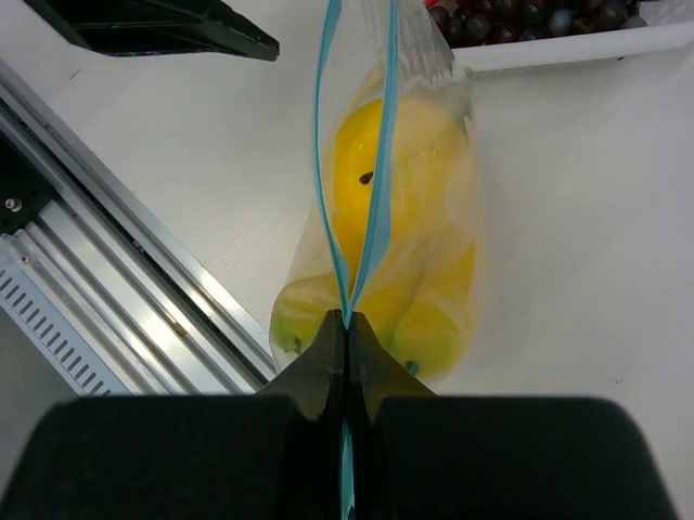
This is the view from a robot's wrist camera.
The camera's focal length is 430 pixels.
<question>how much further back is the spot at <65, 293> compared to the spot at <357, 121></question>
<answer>184 mm</answer>
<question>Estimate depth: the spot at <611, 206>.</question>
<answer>372 mm</answer>
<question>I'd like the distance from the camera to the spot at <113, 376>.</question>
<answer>400 mm</answer>
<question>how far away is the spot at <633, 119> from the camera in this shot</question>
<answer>375 mm</answer>
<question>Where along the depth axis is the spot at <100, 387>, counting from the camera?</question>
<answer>400 mm</answer>
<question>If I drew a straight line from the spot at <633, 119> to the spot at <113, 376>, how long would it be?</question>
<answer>535 mm</answer>
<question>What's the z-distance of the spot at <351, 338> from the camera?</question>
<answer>114 mm</answer>
